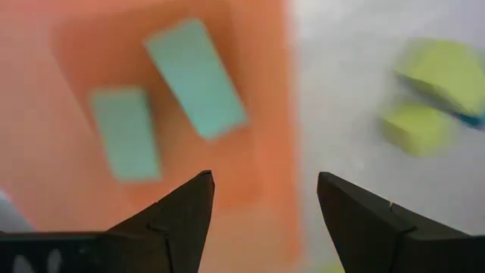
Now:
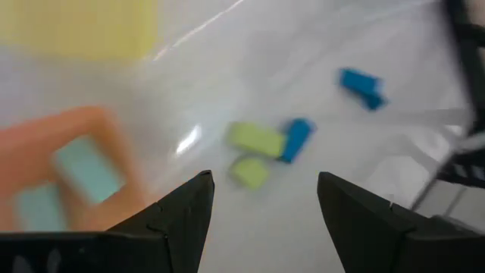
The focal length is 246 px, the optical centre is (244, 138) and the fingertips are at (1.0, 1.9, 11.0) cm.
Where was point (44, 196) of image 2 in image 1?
[132, 104]
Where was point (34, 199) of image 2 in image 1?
[118, 105]
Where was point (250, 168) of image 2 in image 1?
[418, 120]
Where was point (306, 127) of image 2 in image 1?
out of view
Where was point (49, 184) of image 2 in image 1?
[139, 88]
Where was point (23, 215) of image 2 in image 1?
[103, 127]
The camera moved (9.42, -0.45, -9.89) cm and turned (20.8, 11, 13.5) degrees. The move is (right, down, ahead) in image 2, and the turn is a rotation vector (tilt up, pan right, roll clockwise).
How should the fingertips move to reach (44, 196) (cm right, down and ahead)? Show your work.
Same point in image 1: (132, 104)
Lens distortion: small
Corrected for the turn = (132, 104) rotated by (-20.8, -11, -13.5) degrees = (68, 234)
Shift in y = 234 - 196 = 38 px
Pixels from centre = 234 - 138 = 96 px
Depth = (focal length * move down - pixels from centre * move ahead) / shift = (246 * (-0.45) - 96 * (-9.89)) / 38 = (-110.7 - (-949.44)) / 38 = 838.74 / 38 = 22.1 cm
Right of the camera ≈ -18.3 cm
Down from the camera ≈ 5.2 cm
From the fingertips = (right, down, depth) - fingertips = (-18.3, 5.2, 22.1) - (1.0, 1.9, 11.0) = (-19.3, 3.3, 11.1) cm
Between the fingers? no
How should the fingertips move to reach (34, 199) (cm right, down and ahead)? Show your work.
Same point in image 1: (118, 105)
Lens distortion: small
Corrected for the turn = (118, 105) rotated by (-20.8, -11, -13.5) degrees = (50, 240)
Shift in y = 240 - 199 = 41 px
Pixels from centre = 240 - 138 = 102 px
Depth = (focal length * move down - pixels from centre * move ahead) / shift = (246 * (-0.45) - 102 * (-9.89)) / 41 = (-110.7 - (-1008.78)) / 41 = 898.08 / 41 = 21.9 cm
Right of the camera ≈ -19.0 cm
Down from the camera ≈ 5.4 cm
From the fingertips = (right, down, depth) - fingertips = (-19.0, 5.4, 21.9) - (1.0, 1.9, 11.0) = (-20.0, 3.5, 10.9) cm
Between the fingers? no
